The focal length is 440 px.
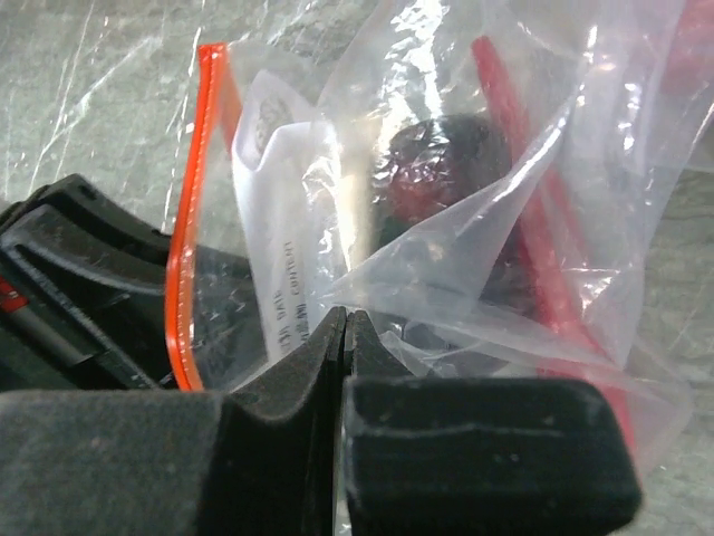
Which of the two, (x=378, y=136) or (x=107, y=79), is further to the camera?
(x=107, y=79)

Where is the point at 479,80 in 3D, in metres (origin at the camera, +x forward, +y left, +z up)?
(0.189, -0.049, 0.080)

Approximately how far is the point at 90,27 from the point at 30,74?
0.284ft

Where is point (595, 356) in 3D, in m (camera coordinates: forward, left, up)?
(0.167, -0.088, -0.035)

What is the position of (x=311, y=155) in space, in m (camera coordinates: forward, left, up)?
(0.198, 0.024, 0.049)

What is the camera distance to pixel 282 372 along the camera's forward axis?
0.287ft

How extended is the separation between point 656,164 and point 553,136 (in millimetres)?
38

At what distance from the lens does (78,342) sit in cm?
15.5

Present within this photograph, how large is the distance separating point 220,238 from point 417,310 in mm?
87

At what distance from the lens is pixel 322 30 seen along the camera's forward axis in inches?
9.21

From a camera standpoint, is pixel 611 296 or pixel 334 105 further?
pixel 334 105

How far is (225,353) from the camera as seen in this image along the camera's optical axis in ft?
0.570

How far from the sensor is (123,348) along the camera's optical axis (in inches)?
6.40

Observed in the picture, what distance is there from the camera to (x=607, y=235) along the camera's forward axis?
167mm

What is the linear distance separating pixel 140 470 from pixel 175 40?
32.2 centimetres

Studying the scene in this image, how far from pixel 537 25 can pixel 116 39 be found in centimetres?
29.3

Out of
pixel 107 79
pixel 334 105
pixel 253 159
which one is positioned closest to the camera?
pixel 253 159

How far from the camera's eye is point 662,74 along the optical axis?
0.159 meters

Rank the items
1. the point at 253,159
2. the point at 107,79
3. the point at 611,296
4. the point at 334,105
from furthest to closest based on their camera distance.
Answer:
the point at 107,79 > the point at 334,105 > the point at 253,159 > the point at 611,296

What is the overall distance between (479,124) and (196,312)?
0.139m

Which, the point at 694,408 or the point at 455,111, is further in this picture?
the point at 455,111

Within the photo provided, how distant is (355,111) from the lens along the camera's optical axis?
0.211m

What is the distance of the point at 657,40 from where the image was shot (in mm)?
159
